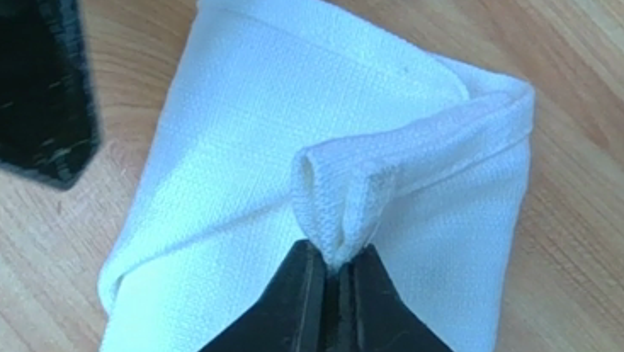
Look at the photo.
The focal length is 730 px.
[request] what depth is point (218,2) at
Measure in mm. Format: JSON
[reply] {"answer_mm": 188}
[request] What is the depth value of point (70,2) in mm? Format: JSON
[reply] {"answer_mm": 116}
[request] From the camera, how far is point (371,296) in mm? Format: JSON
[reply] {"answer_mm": 112}
